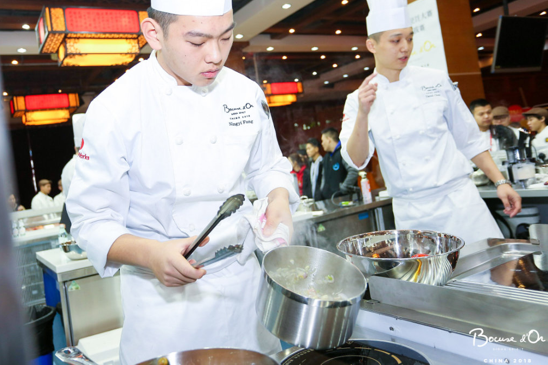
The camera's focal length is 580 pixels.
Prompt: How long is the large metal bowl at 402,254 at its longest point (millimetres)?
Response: 322 mm

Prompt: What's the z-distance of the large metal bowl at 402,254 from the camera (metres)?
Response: 1.649 m

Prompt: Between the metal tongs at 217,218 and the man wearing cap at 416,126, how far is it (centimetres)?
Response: 143.9 cm

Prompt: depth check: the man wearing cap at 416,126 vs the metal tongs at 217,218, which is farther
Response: the man wearing cap

